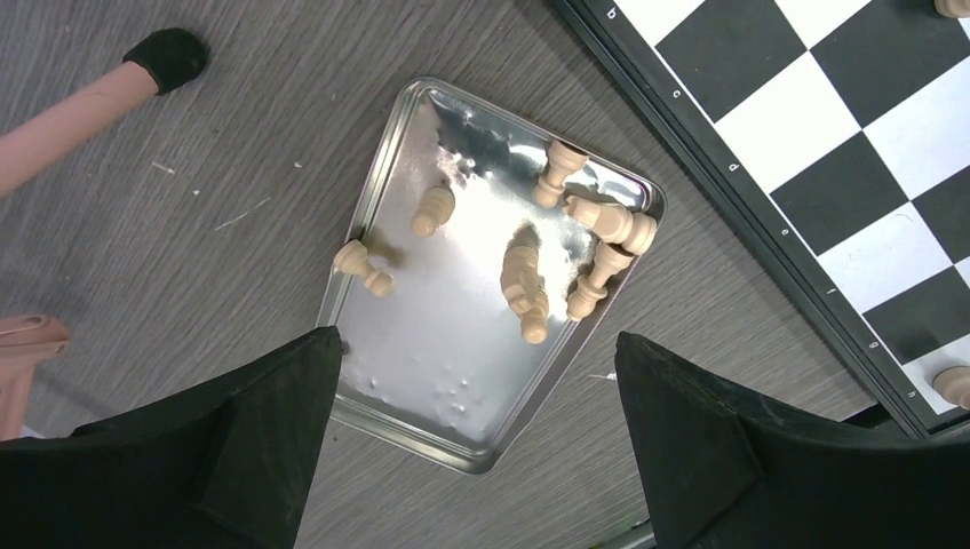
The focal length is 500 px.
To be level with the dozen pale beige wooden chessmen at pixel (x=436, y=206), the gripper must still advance 8 centimeters.
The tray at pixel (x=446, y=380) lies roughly 13 centimeters from the fingertips.
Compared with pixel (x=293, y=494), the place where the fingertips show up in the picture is higher.
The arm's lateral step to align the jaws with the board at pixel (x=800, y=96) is 11 centimeters to the right.
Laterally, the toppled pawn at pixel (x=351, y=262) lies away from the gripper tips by 6 centimeters to the left.
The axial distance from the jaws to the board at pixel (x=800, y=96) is 7 centimeters.
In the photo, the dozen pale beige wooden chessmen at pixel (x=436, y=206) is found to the left of the gripper.
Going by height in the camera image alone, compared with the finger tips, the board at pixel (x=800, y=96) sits higher.
